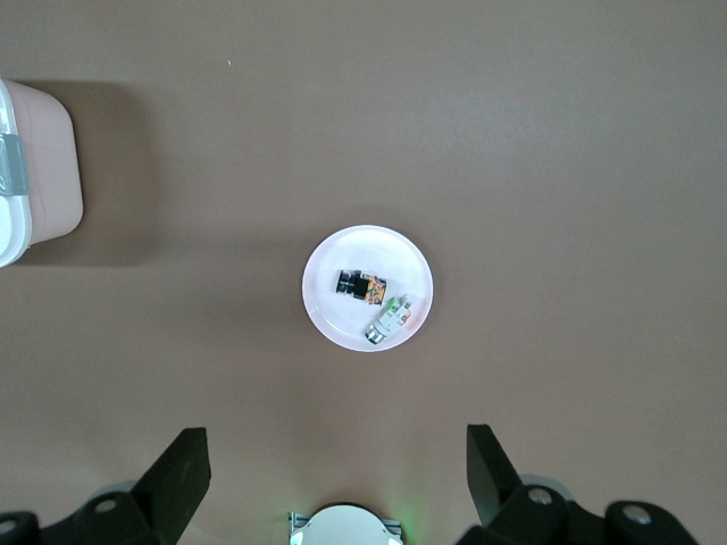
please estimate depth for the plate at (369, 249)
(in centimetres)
About 61.8 cm
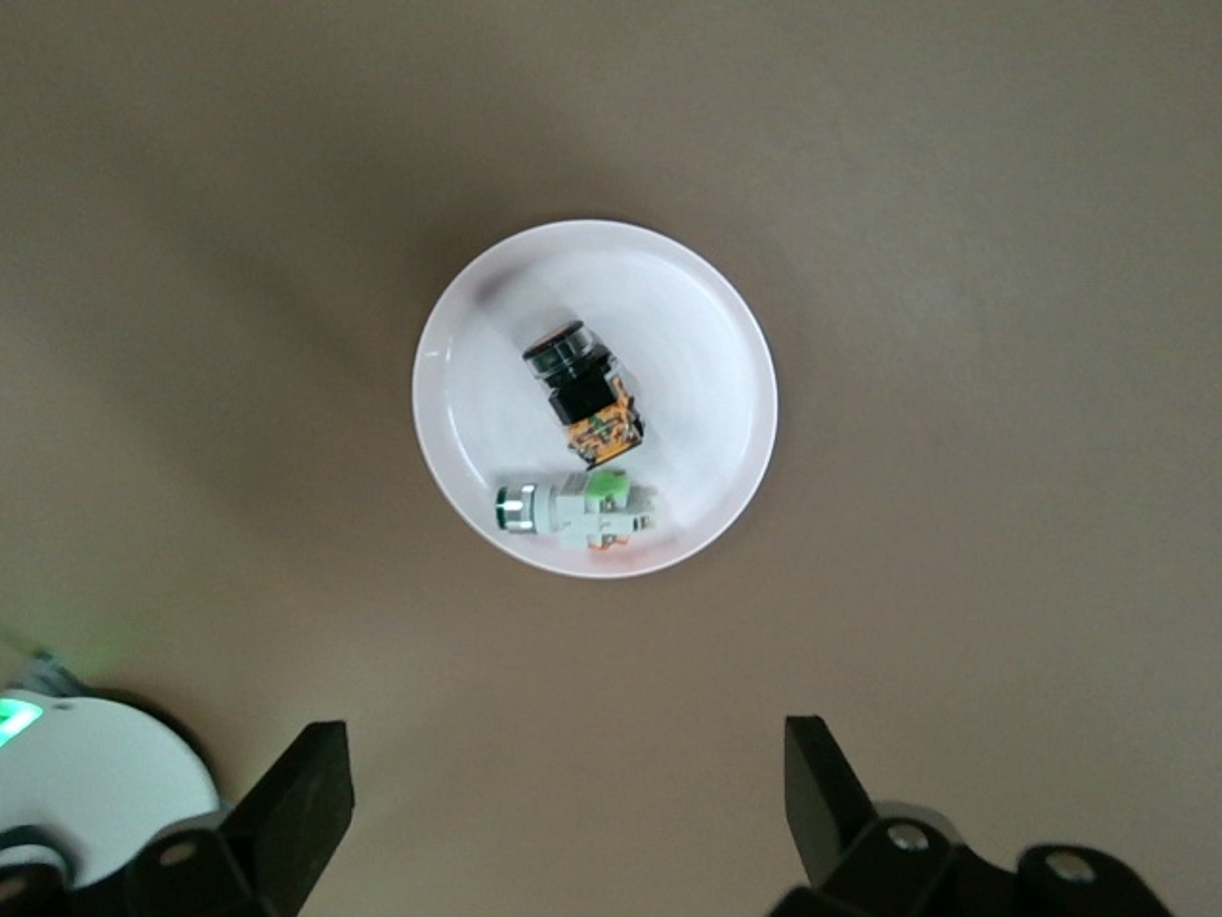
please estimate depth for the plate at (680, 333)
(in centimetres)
About 36.3 cm
